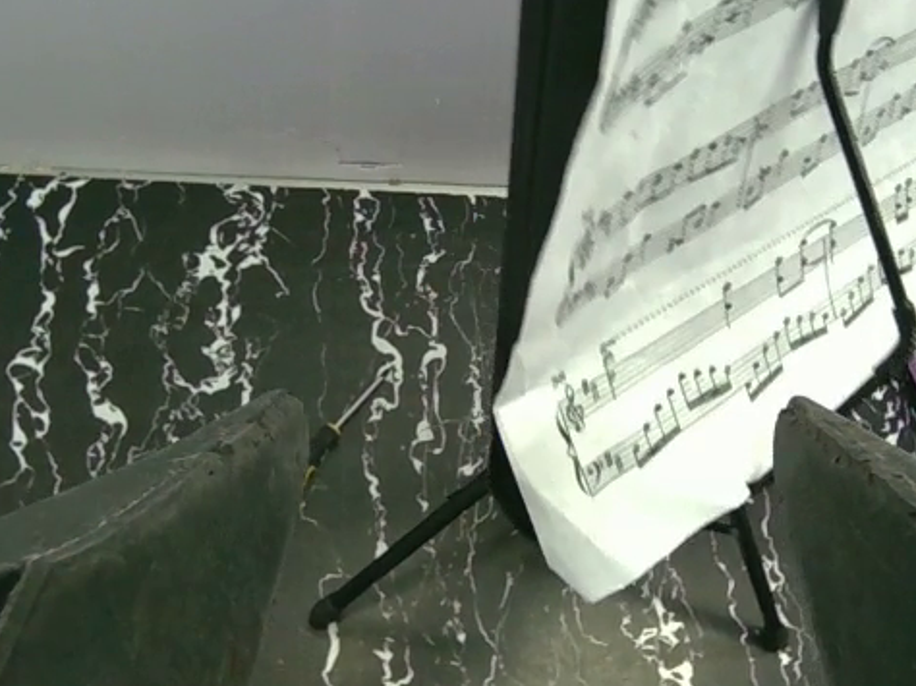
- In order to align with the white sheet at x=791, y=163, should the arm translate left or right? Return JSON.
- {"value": "right"}
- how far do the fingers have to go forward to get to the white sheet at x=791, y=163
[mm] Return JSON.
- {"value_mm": 77}
